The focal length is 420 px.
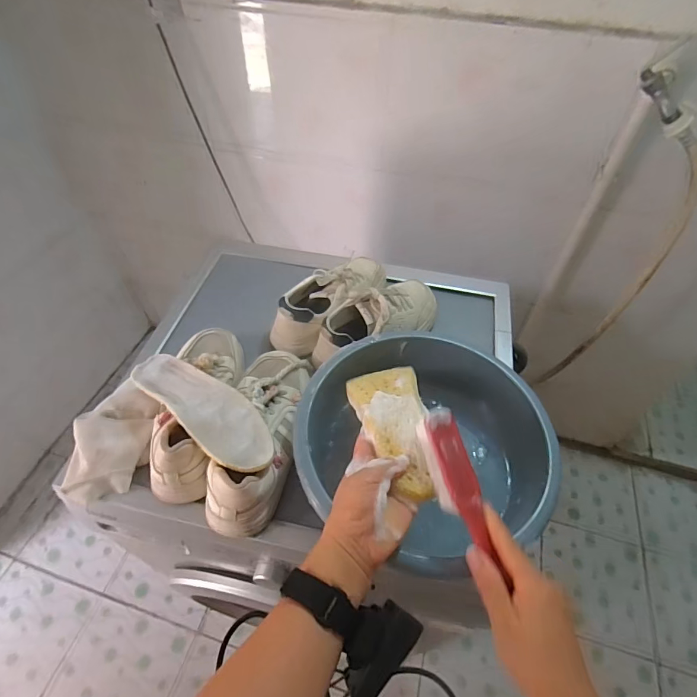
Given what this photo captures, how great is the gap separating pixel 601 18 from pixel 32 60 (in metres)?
1.321

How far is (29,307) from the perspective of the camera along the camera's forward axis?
4.281 feet

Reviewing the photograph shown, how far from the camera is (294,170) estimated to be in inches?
43.48

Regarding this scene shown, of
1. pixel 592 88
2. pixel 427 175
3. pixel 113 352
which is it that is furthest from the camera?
pixel 113 352

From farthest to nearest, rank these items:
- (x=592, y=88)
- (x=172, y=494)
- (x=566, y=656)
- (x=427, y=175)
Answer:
(x=427, y=175)
(x=592, y=88)
(x=172, y=494)
(x=566, y=656)

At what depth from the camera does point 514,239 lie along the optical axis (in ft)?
3.411

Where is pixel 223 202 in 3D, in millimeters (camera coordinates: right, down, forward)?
(-345, -401, 1157)

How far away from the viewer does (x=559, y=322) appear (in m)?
1.173

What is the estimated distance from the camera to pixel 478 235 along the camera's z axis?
1069 millimetres

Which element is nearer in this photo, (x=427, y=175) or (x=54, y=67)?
(x=427, y=175)

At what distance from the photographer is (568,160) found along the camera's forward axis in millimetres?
876

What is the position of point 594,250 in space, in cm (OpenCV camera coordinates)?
(59.3, -23.7, 101.5)

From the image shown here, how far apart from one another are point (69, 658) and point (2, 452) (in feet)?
2.050

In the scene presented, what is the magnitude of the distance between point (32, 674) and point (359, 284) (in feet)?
4.482

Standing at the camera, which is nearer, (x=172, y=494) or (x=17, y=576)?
(x=172, y=494)

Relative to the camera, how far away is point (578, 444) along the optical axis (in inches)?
58.76

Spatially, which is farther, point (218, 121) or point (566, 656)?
point (218, 121)

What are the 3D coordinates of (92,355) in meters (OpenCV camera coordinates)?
(-0.915, 0.024, 1.503)

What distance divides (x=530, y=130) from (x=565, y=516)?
3.928ft

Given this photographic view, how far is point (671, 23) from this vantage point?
0.694m

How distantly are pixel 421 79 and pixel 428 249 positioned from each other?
39.3 centimetres

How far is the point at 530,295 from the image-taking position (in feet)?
3.625

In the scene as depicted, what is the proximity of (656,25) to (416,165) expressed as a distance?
1.554 ft
